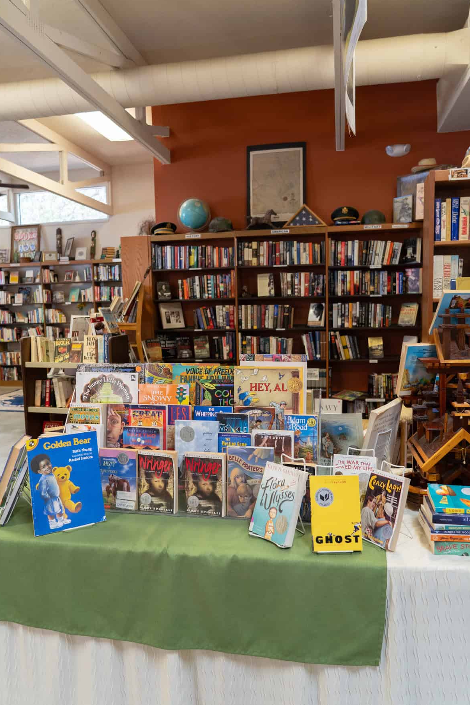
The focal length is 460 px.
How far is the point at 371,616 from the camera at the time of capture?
50.1 inches

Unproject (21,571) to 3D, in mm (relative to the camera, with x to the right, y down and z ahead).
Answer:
(-665, 683, 1443)

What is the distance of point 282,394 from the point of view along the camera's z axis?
1.80m

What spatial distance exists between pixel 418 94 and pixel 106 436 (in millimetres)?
4727

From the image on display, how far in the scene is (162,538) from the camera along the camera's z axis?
4.71 feet

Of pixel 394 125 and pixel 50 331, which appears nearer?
pixel 394 125

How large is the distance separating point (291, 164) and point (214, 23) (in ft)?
5.04

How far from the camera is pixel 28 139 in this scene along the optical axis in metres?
6.50

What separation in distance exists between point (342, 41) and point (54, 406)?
361cm

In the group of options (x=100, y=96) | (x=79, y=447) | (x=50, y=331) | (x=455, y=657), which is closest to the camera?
(x=455, y=657)

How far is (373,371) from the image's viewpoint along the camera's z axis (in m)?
4.96

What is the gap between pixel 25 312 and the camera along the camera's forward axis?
29.2 feet

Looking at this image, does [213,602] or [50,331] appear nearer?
[213,602]

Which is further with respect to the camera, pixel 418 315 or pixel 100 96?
pixel 418 315

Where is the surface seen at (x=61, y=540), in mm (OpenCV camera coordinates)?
(-542, 588, 1445)

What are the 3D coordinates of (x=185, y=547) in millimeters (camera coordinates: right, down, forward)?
(-149, 582, 1379)

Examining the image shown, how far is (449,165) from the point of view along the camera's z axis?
14.3ft

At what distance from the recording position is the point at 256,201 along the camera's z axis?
5088 mm

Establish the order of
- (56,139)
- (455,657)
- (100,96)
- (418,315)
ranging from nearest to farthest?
(455,657)
(100,96)
(418,315)
(56,139)

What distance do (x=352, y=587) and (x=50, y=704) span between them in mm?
1022

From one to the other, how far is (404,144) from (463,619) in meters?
4.57

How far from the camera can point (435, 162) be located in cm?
459

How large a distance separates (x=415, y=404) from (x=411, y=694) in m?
0.89
